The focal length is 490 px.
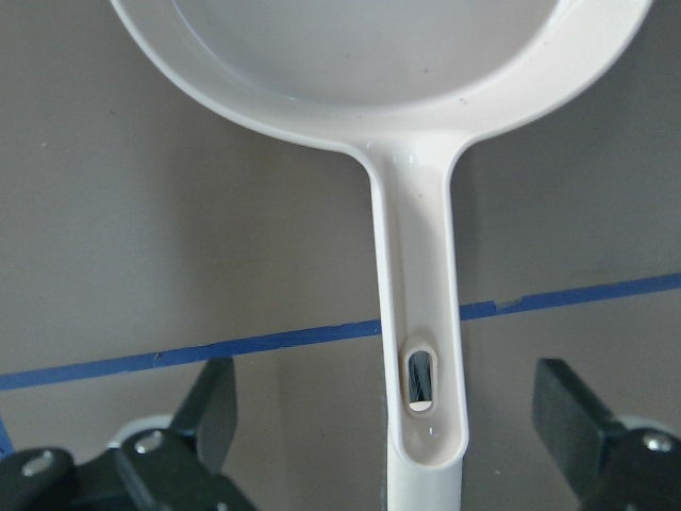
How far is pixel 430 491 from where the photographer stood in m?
0.24

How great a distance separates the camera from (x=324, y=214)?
0.25 metres

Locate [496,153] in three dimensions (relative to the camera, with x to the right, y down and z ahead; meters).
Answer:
(0.079, -0.052, 0.257)

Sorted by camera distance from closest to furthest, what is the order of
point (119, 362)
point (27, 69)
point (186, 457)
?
point (186, 457) < point (27, 69) < point (119, 362)

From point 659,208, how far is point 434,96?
0.14 metres

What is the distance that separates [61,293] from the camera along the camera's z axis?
24.9cm

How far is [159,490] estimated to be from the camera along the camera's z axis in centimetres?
8.5

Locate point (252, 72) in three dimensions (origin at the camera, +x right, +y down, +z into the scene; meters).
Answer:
(-0.043, -0.085, 0.231)

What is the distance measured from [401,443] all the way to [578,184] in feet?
0.54

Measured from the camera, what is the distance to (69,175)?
0.769 feet

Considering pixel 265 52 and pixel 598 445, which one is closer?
pixel 598 445

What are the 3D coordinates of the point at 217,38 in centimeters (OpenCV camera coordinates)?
(-5.9, -9.9, 22.6)

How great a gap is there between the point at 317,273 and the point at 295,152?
6.4cm

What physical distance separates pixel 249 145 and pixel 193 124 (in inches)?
1.11

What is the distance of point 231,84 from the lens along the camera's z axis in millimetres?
227

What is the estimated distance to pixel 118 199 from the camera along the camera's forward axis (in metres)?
0.24

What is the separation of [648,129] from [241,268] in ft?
0.75

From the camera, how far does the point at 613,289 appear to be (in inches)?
11.12

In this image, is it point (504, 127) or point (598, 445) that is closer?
point (598, 445)

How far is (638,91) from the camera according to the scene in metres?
0.26

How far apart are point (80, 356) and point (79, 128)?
11.8cm

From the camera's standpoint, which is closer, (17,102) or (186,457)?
(186,457)

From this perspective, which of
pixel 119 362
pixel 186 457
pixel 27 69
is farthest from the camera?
pixel 119 362
